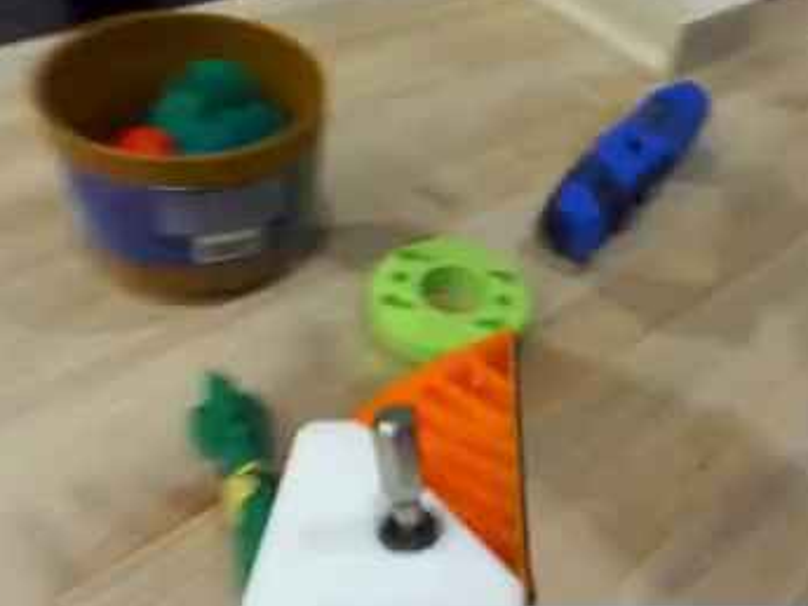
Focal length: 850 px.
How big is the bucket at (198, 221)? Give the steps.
Actual size: about 16.0 cm
Opposite edges: (178, 12), (178, 297)
Size in the image = 297 - 12 = 285 px
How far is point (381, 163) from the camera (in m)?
0.564
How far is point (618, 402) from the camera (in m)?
0.448
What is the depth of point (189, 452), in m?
0.390
